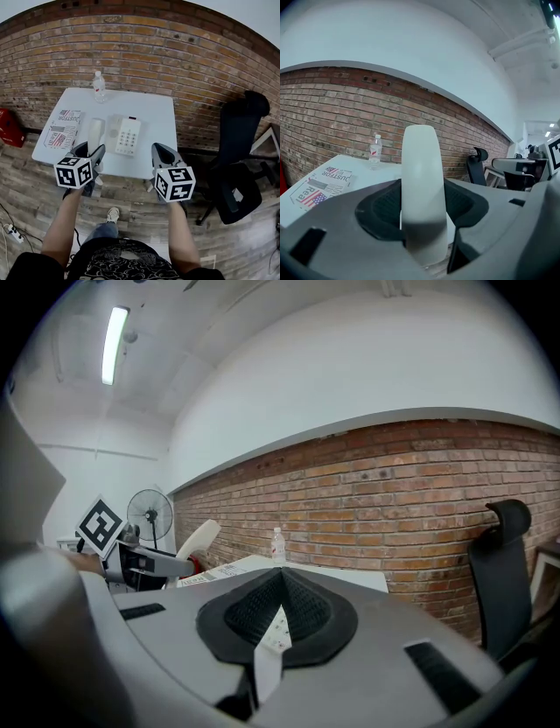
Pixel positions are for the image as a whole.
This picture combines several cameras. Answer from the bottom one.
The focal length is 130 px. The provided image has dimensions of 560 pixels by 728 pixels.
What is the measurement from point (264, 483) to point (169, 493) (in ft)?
7.60

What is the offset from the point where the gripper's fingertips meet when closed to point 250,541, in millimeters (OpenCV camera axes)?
(-218, 231, 843)

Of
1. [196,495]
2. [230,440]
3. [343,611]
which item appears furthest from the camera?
[196,495]

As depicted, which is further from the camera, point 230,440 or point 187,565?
point 230,440

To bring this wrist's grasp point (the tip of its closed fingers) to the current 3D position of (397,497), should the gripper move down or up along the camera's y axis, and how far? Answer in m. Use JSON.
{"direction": "up", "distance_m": 0.078}

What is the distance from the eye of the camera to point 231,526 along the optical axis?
1083mm

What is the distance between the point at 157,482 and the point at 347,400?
3.25 meters

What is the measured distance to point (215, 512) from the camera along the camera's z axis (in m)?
1.24

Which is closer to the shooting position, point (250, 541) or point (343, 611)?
point (343, 611)

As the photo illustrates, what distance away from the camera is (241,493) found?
3.341 ft

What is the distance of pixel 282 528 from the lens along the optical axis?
2.617 ft

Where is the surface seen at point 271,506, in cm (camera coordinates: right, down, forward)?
(-6.0, 2.0, 85.0)

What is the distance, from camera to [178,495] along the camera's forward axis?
6.762ft

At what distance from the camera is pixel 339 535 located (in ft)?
2.01

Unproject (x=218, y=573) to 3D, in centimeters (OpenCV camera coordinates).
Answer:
(-29.3, 33.0, 54.3)

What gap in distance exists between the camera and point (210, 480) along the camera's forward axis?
132.3 cm

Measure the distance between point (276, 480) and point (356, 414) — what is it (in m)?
0.57

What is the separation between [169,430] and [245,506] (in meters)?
3.17

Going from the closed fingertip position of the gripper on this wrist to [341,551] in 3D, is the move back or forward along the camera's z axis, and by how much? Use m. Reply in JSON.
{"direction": "forward", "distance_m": 0.497}

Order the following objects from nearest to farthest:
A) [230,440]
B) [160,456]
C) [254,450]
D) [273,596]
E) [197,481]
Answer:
[273,596] → [254,450] → [230,440] → [197,481] → [160,456]

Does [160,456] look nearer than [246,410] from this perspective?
No

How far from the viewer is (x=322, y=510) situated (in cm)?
66.4

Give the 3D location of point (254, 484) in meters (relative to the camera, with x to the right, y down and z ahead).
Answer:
(-0.195, -0.130, 0.944)

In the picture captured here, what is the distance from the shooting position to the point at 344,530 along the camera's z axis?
602mm

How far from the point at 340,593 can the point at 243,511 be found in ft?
3.24

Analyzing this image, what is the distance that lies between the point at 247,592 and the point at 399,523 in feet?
2.20

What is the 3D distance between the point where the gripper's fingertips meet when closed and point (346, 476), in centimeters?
62.2
